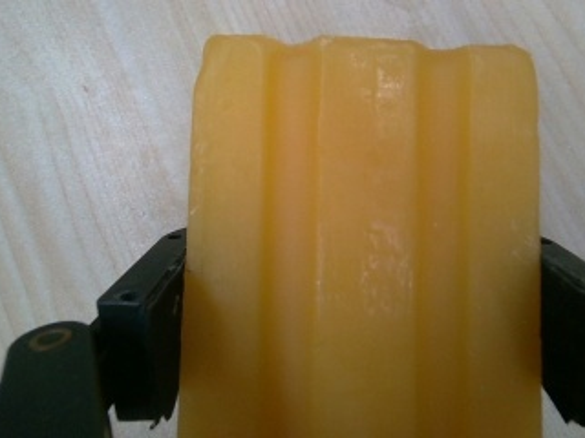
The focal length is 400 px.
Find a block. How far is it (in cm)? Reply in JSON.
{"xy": [362, 183], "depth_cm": 7.6}
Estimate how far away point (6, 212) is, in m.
0.108
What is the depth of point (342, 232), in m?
0.075
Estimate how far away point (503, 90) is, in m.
0.079
